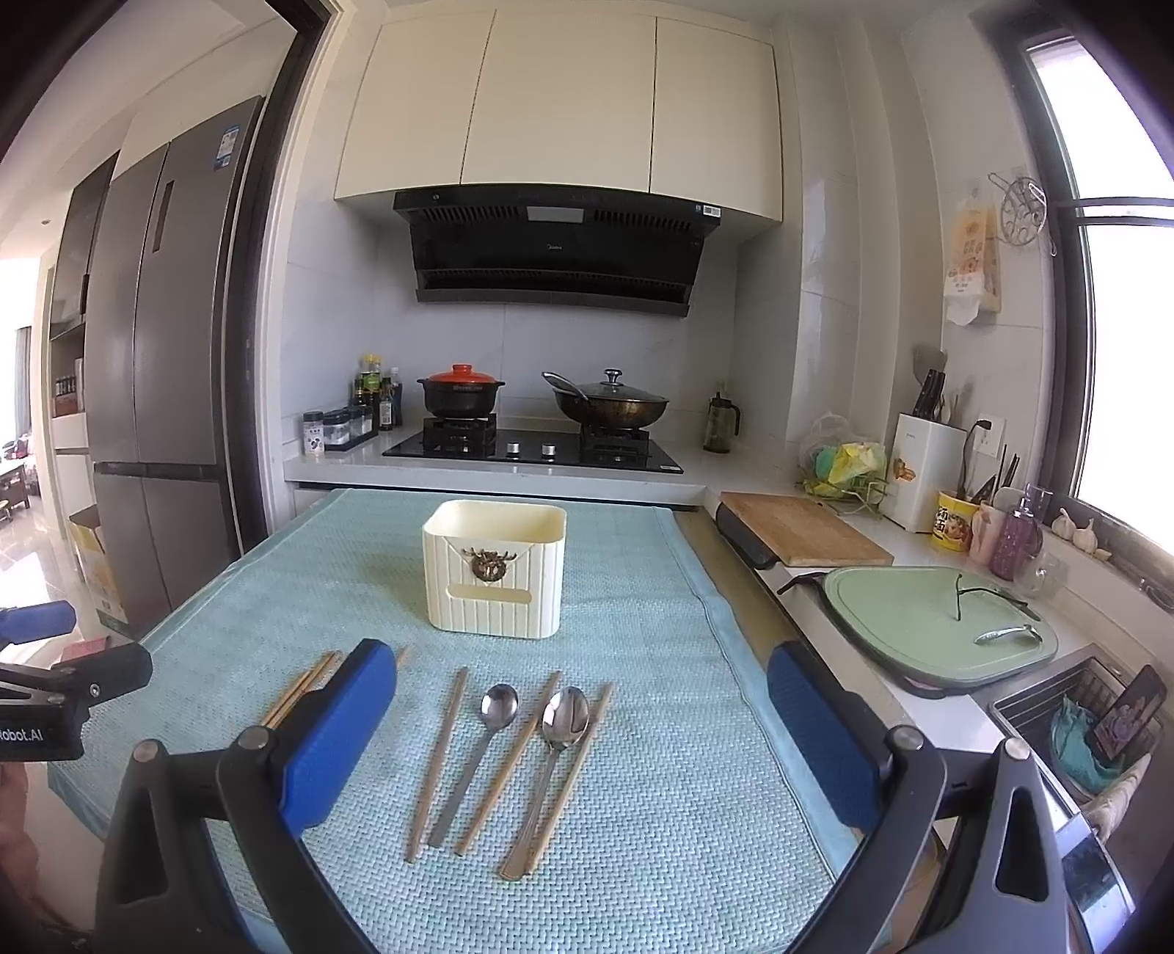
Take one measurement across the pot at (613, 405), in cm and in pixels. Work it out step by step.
Physical span ≈ 29.9 cm
Opposite edges: (555, 399), (666, 399)
Apparent span = 666 - 555 = 111 px
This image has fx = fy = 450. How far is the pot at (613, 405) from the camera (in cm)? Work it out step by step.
Depth = focal length * physical span / apparent span = 450 * 29.9 / 111 = 121.2 cm
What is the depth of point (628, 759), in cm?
35.3
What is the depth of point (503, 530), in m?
0.598
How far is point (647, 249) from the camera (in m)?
1.183
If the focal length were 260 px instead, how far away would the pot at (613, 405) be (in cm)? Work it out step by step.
Depth = focal length * physical span / apparent span = 260 * 29.9 / 111 = 70.0 cm
